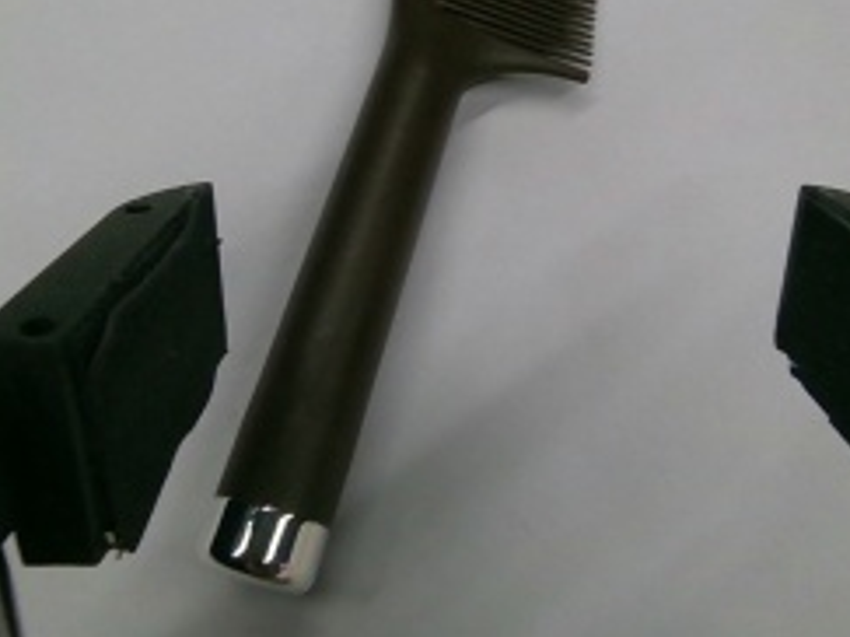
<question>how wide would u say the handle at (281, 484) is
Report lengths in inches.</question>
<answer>0.7</answer>
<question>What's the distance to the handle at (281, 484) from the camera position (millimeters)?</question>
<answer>115</answer>
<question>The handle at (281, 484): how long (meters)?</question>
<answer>0.103</answer>
